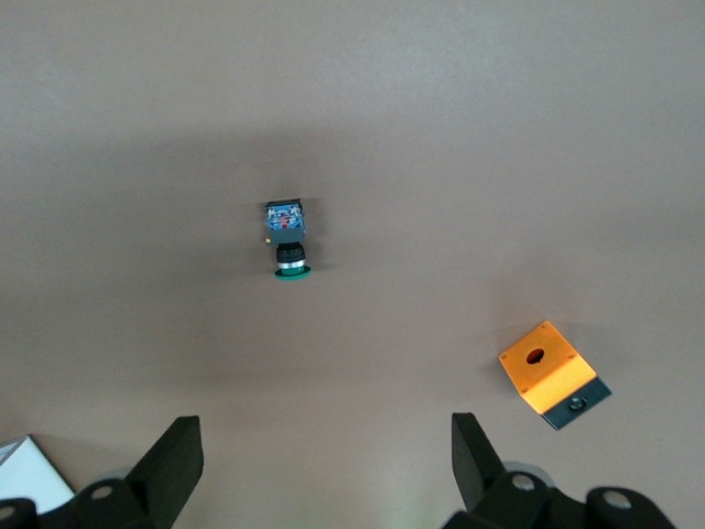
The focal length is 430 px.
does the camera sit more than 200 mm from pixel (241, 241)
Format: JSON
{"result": true}
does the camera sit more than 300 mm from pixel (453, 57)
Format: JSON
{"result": true}
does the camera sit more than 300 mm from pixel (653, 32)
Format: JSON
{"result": true}
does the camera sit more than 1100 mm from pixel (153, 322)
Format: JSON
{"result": false}
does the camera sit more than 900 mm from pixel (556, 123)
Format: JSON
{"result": false}
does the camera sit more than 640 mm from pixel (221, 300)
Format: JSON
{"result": false}
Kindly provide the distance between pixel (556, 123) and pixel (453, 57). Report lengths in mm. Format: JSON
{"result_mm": 120}
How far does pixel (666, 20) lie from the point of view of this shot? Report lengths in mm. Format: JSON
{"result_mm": 377}
